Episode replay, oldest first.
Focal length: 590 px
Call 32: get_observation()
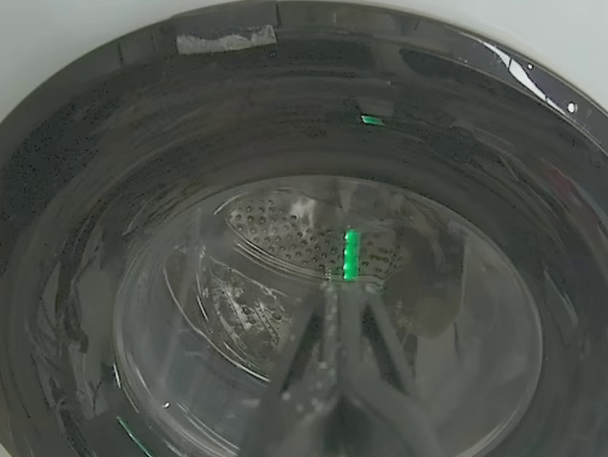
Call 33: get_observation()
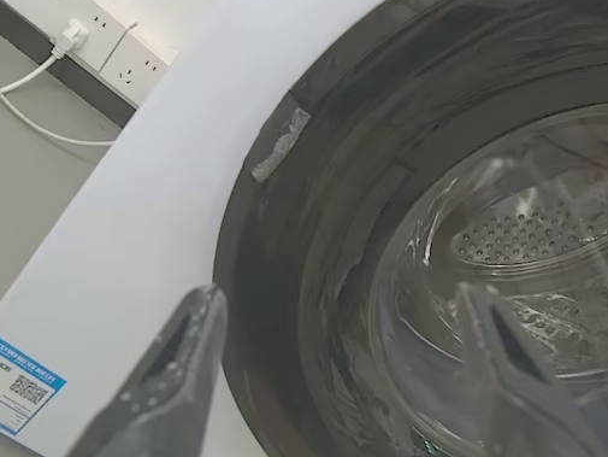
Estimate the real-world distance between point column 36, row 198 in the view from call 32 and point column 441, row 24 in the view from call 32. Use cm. Approximately 24.7 cm.
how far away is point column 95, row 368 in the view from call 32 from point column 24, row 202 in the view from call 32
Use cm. The distance is about 14.2 cm.
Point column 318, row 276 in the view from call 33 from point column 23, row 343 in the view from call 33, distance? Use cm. ~27.5 cm
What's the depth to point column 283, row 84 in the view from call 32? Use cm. 30.5 cm.
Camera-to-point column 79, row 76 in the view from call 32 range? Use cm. Its depth is about 31.6 cm.
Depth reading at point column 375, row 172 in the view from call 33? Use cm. Depth: 33.7 cm.
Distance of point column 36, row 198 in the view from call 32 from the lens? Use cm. 35.9 cm or so.
